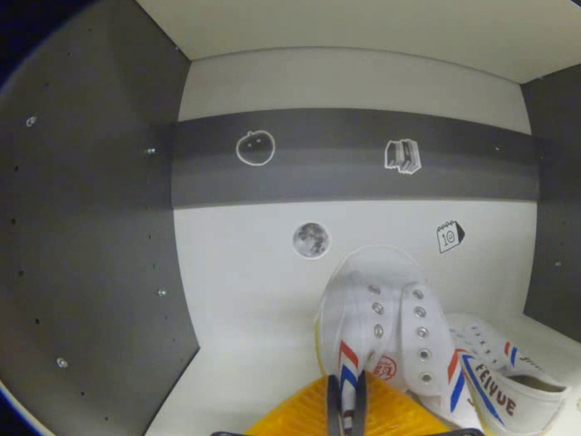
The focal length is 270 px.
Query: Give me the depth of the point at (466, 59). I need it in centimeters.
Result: It's roughly 25.4 centimeters from the lens.
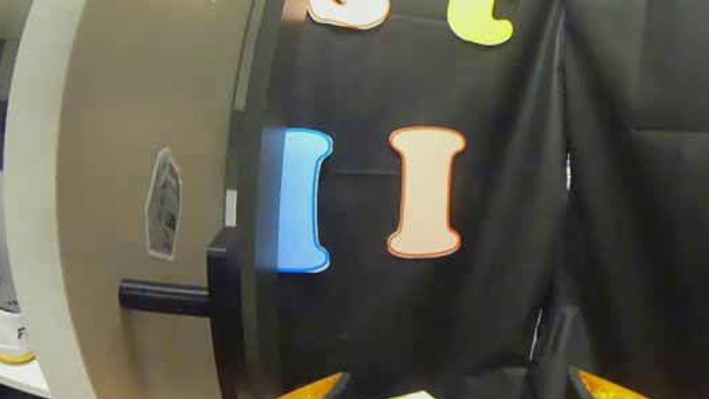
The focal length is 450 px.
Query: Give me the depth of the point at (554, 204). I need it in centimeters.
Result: It's roughly 91.2 centimeters from the lens.
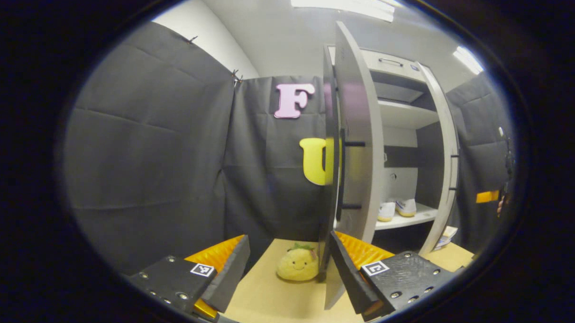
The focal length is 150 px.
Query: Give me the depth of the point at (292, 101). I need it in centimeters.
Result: It's roughly 112.7 centimeters from the lens.
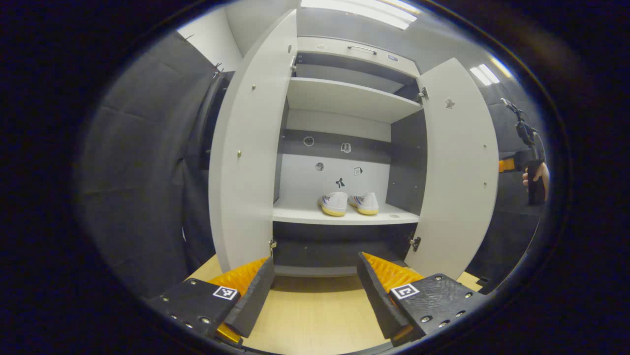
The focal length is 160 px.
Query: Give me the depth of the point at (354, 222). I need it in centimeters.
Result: It's roughly 45.3 centimeters from the lens.
